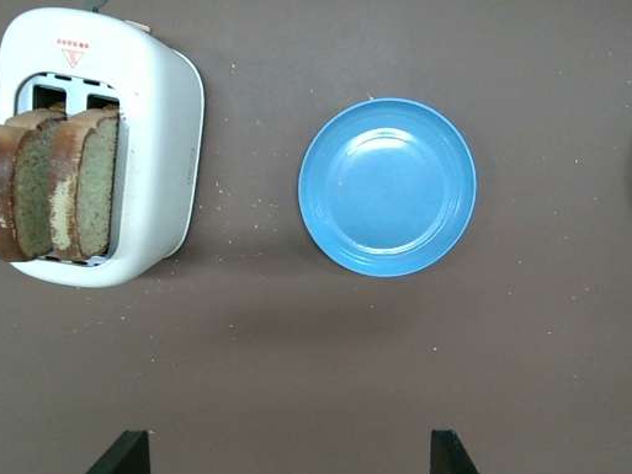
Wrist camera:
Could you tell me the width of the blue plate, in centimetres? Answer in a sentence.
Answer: The blue plate measures 19.9 cm across.
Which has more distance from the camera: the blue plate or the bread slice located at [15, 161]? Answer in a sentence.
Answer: Seen from the camera, of the bread slice located at [15, 161] and the blue plate the further one is the blue plate.
